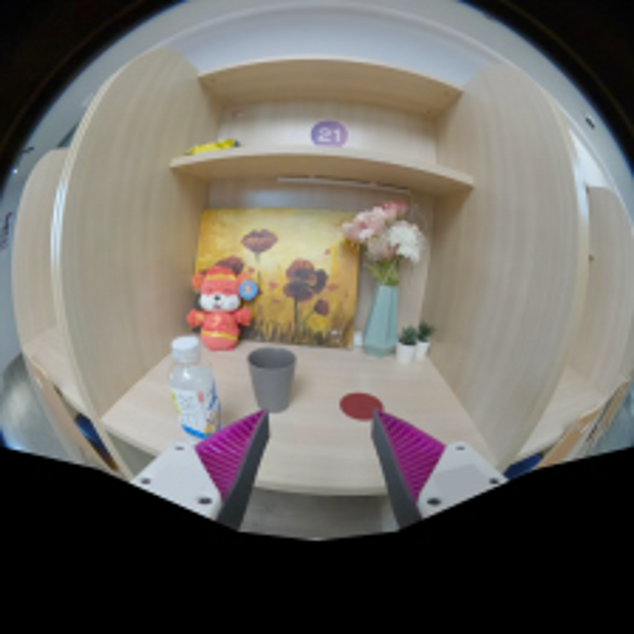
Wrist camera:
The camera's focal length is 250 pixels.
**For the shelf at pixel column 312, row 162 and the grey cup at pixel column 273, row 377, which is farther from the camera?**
the shelf

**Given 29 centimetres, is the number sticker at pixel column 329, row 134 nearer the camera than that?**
no

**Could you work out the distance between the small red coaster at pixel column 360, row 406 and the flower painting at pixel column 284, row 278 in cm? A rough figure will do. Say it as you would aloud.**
forty-one centimetres

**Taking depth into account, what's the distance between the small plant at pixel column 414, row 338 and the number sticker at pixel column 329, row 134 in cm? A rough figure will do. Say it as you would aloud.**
sixty-seven centimetres

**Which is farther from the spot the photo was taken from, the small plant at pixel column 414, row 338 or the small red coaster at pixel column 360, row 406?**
the small plant

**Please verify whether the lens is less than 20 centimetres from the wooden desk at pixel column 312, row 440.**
no

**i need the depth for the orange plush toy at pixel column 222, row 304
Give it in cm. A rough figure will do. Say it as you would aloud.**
sixty-one centimetres

